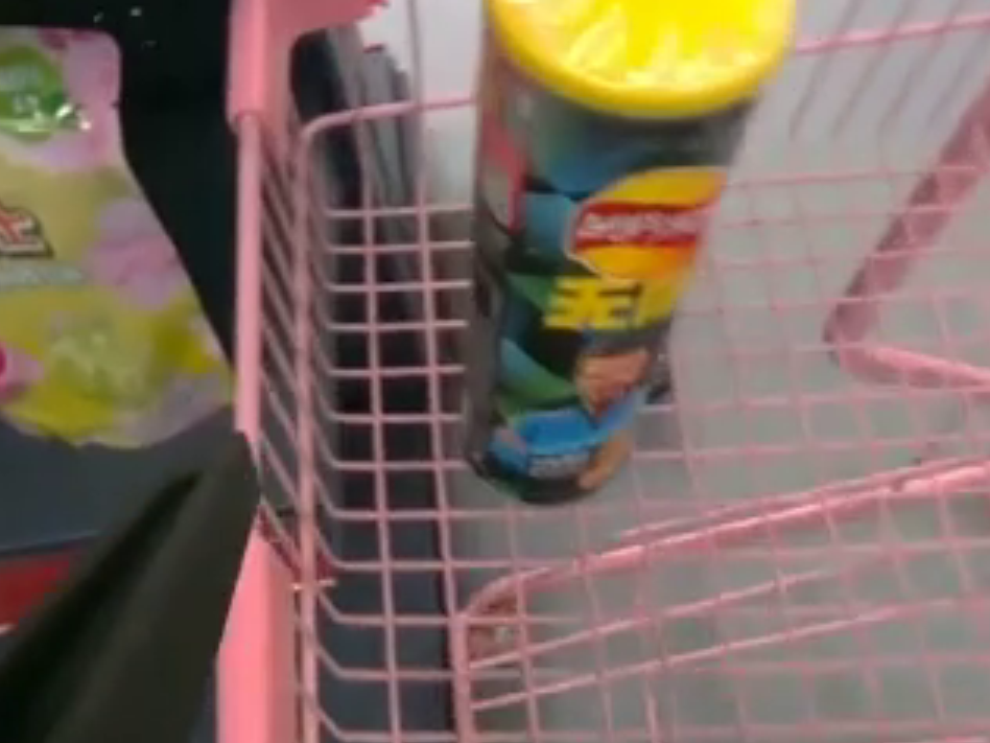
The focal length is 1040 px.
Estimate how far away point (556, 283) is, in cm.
28.0
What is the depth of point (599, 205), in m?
0.25
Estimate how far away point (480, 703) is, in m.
0.89
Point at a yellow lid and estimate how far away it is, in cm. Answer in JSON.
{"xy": [643, 23], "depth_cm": 22.3}
